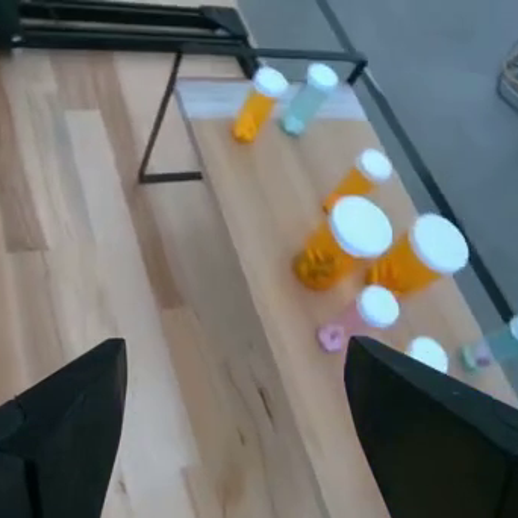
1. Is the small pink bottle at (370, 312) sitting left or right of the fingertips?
Right.
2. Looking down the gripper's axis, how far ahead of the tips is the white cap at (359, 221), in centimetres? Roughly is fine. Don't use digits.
Twenty-three centimetres.
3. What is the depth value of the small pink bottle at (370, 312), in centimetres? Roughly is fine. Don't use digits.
Thirty centimetres.
